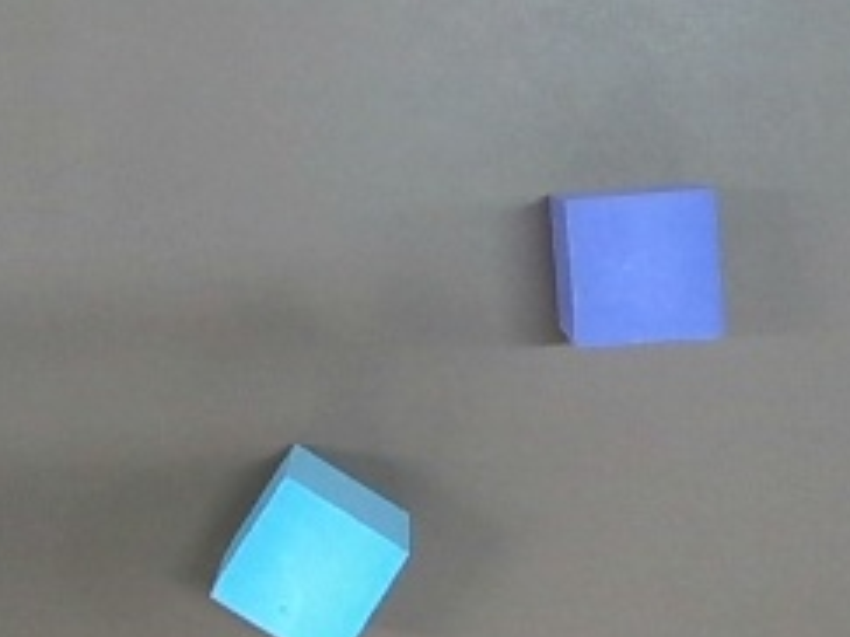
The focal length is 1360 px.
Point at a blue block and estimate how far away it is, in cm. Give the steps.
Location: (320, 551)
Opposite edges: (270, 631), (360, 484)
Size in pixels = √((360 − 270)² + (631 − 484)²) = 172 px
True size ≈ 7.0 cm
Depth = focal length × true size ÷ size in pixels = 1360 × 7.0 ÷ 172 = 55.3 cm
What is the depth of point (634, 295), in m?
0.536
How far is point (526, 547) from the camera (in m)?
0.605
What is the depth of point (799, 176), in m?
0.593
